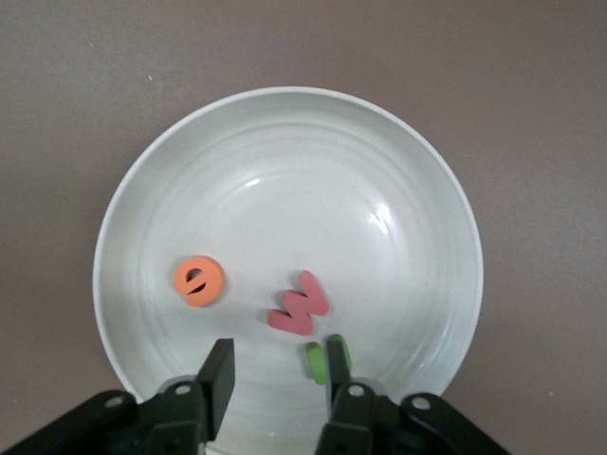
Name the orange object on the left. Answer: A letter e
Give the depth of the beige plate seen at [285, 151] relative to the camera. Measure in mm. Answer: 198 mm
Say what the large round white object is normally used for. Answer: Serving or holding food
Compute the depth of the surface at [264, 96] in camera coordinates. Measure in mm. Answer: 179 mm
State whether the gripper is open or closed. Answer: Open
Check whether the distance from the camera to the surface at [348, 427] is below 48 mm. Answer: No
